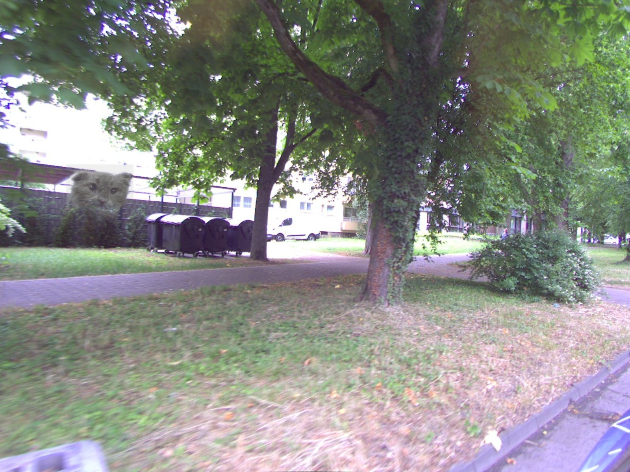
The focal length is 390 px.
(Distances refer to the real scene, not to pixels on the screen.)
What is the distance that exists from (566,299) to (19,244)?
53.4 ft

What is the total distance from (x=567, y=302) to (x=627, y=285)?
6171mm

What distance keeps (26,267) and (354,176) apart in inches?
302

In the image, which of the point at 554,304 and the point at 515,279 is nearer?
the point at 554,304

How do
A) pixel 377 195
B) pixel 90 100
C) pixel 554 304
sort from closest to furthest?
pixel 90 100
pixel 377 195
pixel 554 304

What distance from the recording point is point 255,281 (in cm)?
828

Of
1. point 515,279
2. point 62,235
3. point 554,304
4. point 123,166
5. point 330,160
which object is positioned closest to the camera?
point 554,304

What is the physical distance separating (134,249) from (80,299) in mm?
9511

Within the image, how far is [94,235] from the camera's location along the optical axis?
14678 mm

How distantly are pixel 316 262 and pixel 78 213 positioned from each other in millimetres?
9275

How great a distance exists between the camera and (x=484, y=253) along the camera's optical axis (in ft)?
30.0

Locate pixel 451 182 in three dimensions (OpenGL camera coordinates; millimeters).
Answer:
(2569, 975, -7375)

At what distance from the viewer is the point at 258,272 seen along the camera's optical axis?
1041cm

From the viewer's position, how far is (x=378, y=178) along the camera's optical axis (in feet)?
18.1

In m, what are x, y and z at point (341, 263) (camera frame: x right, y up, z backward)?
(0.94, -0.94, -13.86)

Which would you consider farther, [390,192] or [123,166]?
[123,166]

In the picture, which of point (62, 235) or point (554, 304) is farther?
point (62, 235)

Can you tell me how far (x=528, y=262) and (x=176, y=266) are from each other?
8740mm

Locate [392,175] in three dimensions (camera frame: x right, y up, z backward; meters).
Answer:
(1.08, 0.80, -5.41)

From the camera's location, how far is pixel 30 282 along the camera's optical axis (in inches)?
284

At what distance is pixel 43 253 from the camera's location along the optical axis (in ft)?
38.3

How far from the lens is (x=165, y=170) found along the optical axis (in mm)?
12891

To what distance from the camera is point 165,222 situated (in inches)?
537
